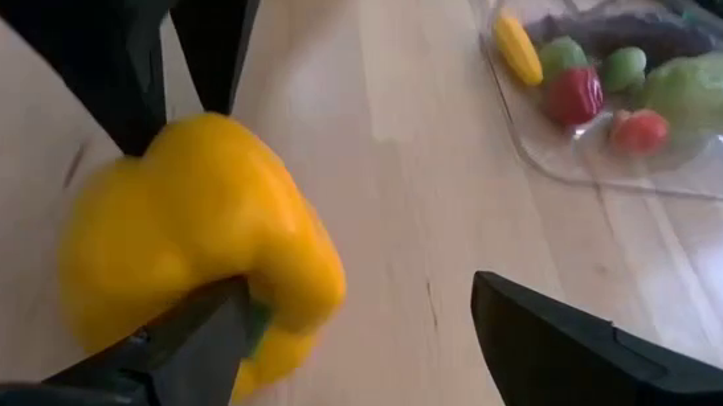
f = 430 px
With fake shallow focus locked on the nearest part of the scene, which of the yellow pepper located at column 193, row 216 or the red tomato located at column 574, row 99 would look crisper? the yellow pepper
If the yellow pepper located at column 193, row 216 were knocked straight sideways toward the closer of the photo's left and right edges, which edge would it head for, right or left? left
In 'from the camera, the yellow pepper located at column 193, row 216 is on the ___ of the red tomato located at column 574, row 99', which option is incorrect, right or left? right
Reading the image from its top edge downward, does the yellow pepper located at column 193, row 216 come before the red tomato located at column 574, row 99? no
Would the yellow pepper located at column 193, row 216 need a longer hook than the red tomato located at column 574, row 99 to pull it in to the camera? no
